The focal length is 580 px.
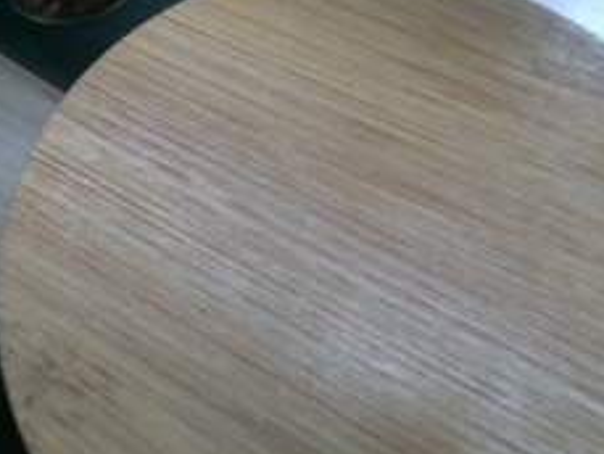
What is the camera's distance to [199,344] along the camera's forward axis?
0.202 feet

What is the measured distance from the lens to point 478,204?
6.6 centimetres

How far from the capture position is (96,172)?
69 mm

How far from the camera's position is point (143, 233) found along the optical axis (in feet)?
0.218

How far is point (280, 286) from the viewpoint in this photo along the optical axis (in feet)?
0.209

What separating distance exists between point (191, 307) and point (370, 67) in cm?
3.8

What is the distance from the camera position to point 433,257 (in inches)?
2.53

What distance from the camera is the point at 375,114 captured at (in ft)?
0.234

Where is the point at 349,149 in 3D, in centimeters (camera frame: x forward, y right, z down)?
(7.0, 0.6, -0.9)

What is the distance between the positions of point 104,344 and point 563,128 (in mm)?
59

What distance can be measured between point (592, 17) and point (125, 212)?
306mm

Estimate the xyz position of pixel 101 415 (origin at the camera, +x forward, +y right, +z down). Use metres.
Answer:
(0.059, -0.021, 0.019)

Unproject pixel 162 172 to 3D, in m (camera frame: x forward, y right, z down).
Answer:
(0.069, -0.017, -0.007)

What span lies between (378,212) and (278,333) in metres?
0.018

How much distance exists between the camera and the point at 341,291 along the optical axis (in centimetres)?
6.3

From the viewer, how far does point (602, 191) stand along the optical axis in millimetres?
66

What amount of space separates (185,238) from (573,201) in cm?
4.4
